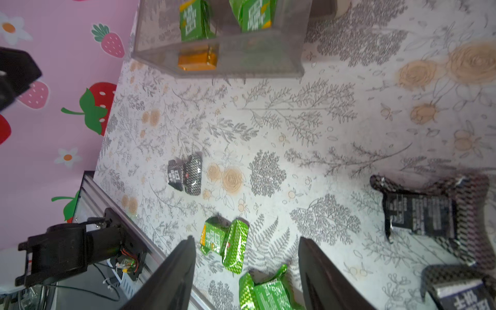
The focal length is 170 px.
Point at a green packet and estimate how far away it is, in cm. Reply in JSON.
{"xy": [193, 10], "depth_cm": 20.5}
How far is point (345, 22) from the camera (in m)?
0.221
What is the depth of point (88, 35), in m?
0.507
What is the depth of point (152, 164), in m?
0.397
